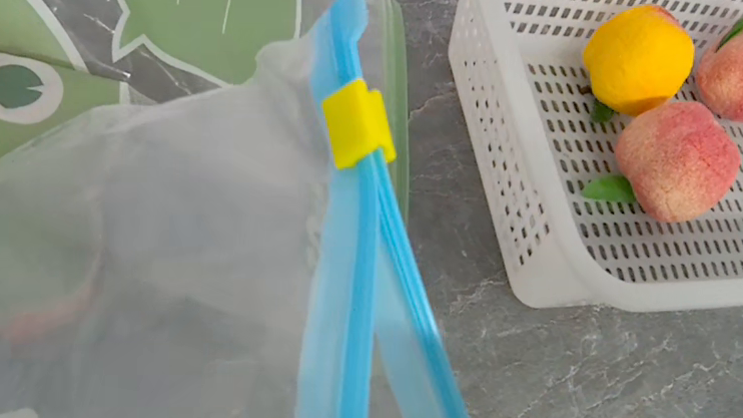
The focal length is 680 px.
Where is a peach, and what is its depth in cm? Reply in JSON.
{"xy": [680, 159], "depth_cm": 43.0}
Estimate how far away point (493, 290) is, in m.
0.429
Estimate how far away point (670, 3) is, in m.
0.517
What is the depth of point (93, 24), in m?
0.316
